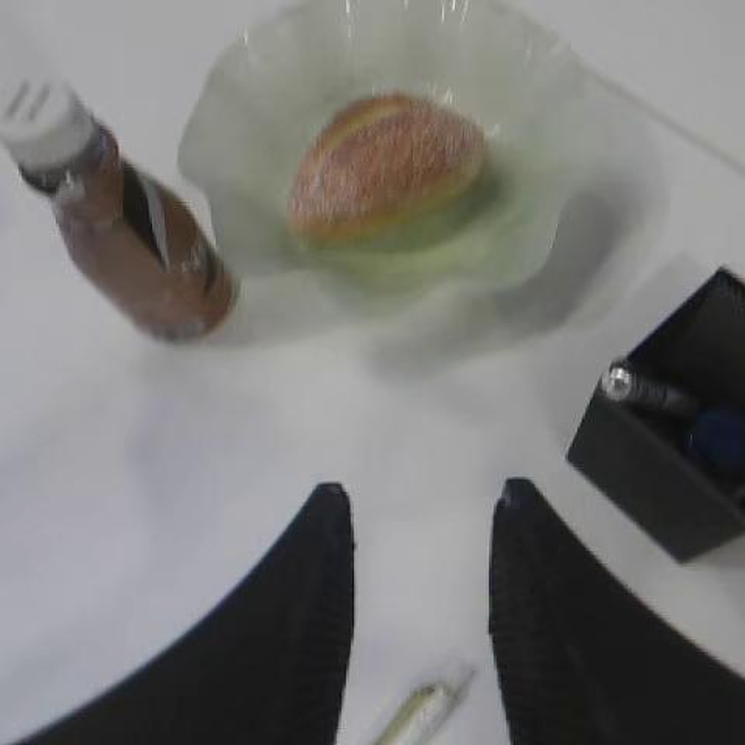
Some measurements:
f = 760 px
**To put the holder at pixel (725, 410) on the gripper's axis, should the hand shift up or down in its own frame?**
down

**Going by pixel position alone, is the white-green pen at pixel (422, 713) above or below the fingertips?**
below

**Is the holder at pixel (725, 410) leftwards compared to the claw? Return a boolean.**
false

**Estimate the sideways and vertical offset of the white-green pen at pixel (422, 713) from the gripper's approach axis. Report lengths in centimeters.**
right by 0.4 cm, then down by 20.2 cm

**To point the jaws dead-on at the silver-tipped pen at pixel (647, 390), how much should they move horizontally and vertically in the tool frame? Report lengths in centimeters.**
right by 8.6 cm, then down by 5.7 cm

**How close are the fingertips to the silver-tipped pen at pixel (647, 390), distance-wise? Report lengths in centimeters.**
17.7 cm

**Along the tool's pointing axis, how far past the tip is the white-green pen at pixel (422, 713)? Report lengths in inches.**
5.1 in

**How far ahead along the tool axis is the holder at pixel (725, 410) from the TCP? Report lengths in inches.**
8.0 in

